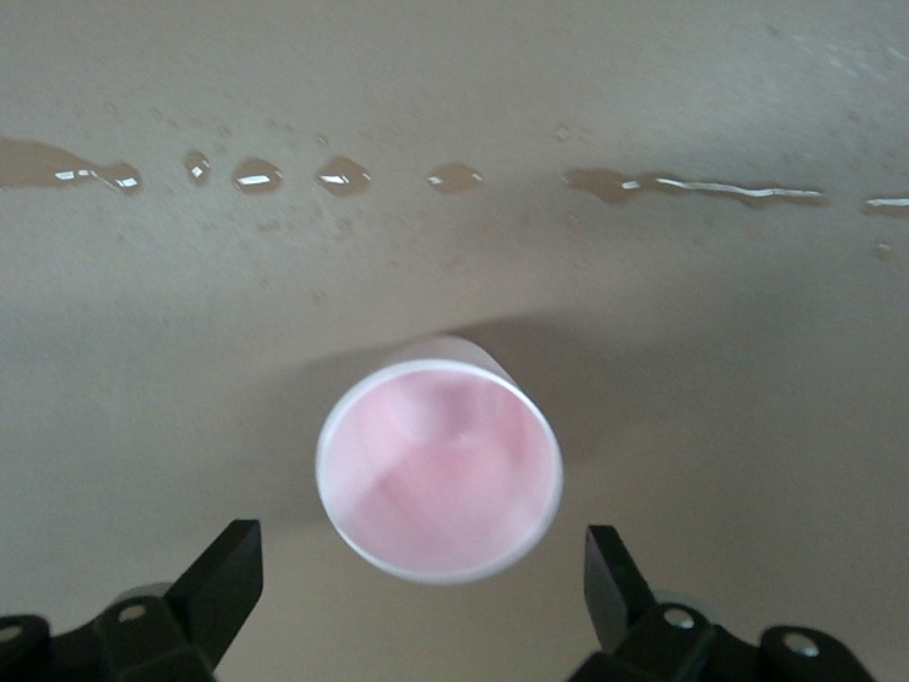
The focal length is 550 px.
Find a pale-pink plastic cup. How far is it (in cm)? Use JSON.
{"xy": [441, 461], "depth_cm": 25.5}
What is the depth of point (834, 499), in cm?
27.2
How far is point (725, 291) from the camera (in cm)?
24.7
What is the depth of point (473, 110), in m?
0.228
